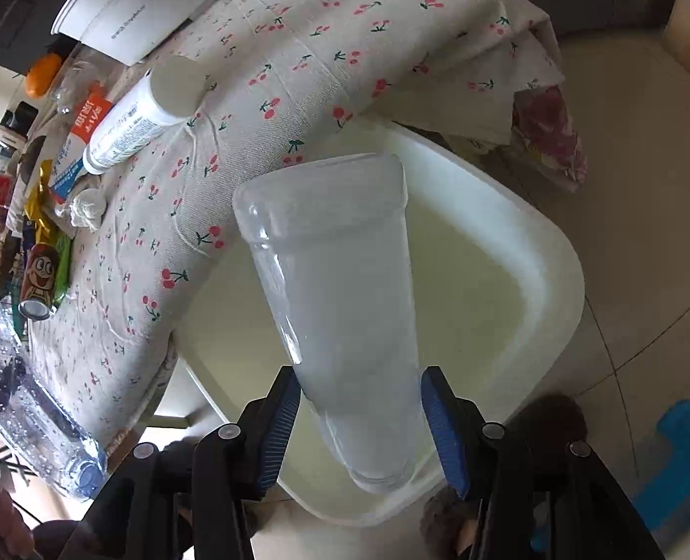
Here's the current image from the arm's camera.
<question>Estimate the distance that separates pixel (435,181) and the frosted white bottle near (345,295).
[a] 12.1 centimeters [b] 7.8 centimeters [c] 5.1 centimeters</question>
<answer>[a]</answer>
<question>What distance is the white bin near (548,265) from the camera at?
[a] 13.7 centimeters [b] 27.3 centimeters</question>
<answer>[a]</answer>
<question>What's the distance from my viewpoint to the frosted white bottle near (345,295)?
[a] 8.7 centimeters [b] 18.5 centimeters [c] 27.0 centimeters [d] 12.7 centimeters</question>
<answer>[a]</answer>
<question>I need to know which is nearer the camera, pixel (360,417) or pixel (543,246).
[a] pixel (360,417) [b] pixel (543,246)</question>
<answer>[a]</answer>
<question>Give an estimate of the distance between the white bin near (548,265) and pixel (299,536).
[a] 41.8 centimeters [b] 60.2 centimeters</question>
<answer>[b]</answer>
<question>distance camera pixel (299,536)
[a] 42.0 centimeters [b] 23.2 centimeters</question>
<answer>[a]</answer>
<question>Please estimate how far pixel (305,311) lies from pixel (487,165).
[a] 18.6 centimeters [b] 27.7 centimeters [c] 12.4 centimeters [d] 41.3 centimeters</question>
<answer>[d]</answer>
